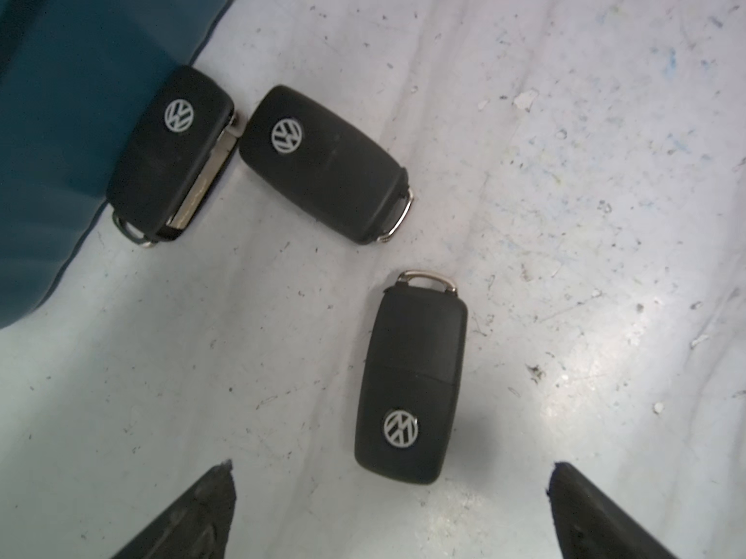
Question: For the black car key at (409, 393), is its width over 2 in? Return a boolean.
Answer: False

